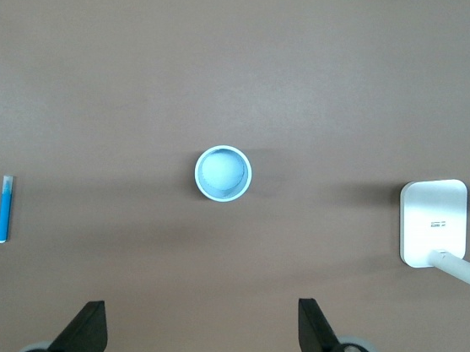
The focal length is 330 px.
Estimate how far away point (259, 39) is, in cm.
58.1
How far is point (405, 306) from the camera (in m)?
0.656
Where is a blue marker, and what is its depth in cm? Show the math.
Position in the image: (8, 180)
Edge pixels: (1, 242), (8, 175)
Apparent size = √((8 - 1)² + (242 - 175)²) = 67 px
Actual size ≈ 13.1 cm
Depth = focal length · actual size / apparent size = 330 · 13.1 / 67 = 64.5 cm
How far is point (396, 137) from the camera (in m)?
0.607
